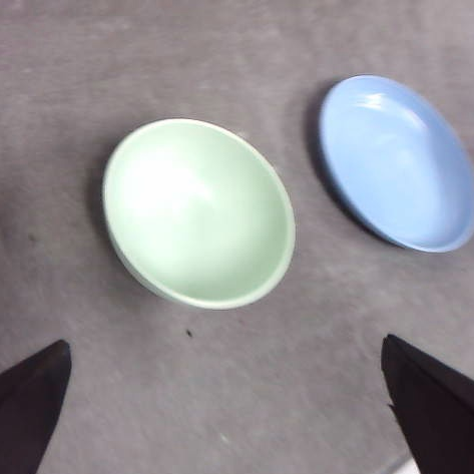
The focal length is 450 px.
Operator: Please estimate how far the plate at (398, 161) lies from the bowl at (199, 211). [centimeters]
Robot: Roughly 26 centimeters in a straight line.
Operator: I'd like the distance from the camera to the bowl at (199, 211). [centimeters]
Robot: Roughly 35 centimeters from the viewpoint.
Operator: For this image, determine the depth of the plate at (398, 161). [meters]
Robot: Roughly 0.50 meters from the viewpoint.
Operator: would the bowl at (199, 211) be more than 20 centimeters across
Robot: no
